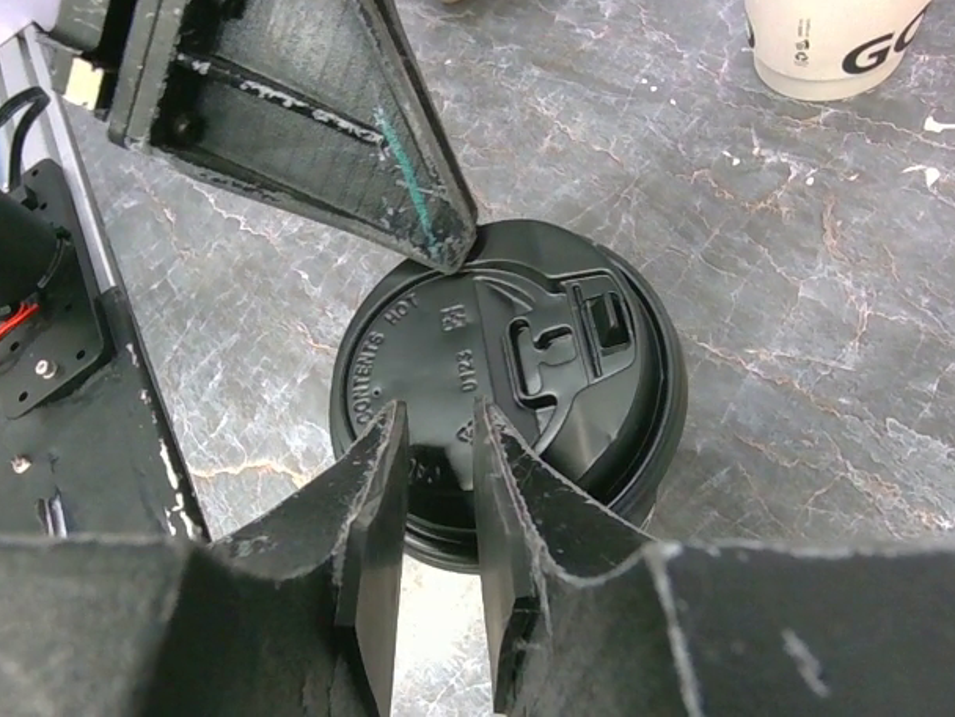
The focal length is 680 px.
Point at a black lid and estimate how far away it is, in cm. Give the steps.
Pixel: (536, 330)
Edge pixels: (333, 439), (676, 341)
Span in pixels = sqrt((676 - 333)^2 + (439 - 341)^2) = 357 px
Real span: about 8.5 cm
Depth = focal length * real span / span in pixels = 680 * 8.5 / 357 = 16.2 cm
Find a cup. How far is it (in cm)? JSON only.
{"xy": [836, 13], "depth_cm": 25.1}
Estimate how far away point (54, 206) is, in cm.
44.4
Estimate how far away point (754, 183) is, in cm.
28.9
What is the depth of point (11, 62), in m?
0.58
